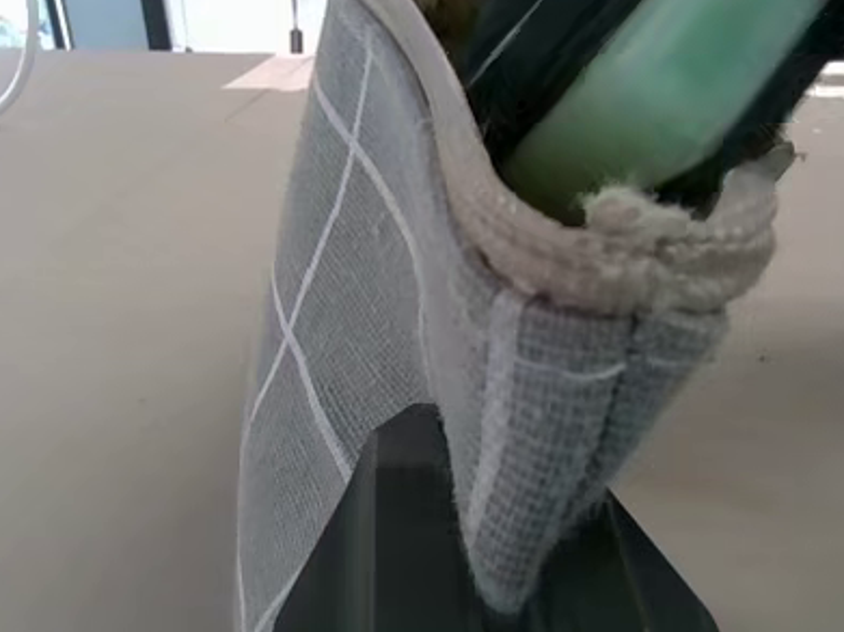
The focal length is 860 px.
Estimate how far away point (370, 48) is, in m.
0.11
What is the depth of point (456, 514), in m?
0.07
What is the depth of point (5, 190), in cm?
39.9
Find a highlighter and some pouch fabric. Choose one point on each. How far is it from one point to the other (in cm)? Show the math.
Highlighter: pixel (670, 63), depth ≈ 7.6 cm
Pouch fabric: pixel (551, 408), depth ≈ 5.8 cm
Difference in the image plane ≈ 3.4 cm
Depth difference = 7.6 - 5.8 = 1.8 cm
Distance = sqrt(difference in the image plane^2 + depth difference^2) = sqrt(3.4^2 + 1.8^2) = 3.8 cm
